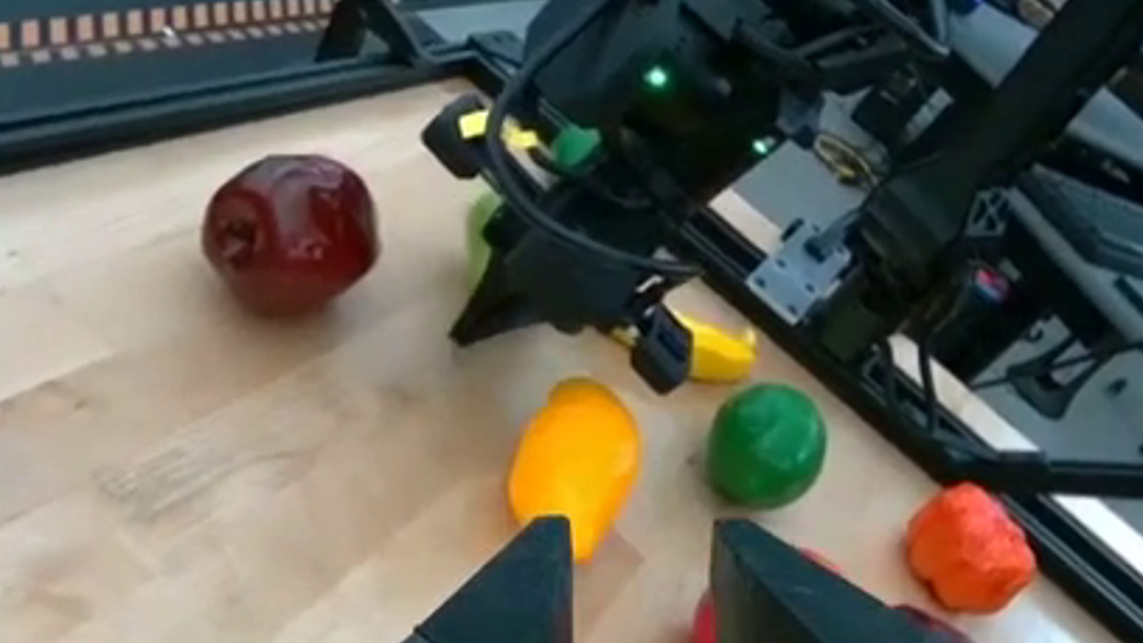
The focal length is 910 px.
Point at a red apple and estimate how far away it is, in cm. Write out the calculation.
Pixel: (287, 214)
Endpoints: (225, 282), (362, 180)
Size in pixels = √((362 - 225)² + (282 - 180)²) = 171 px
Real size ≈ 8.1 cm
Depth = focal length × real size / size in pixels = 910 × 8.1 / 171 = 43.1 cm
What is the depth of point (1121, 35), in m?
0.50
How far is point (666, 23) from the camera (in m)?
0.35
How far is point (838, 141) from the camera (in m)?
3.49
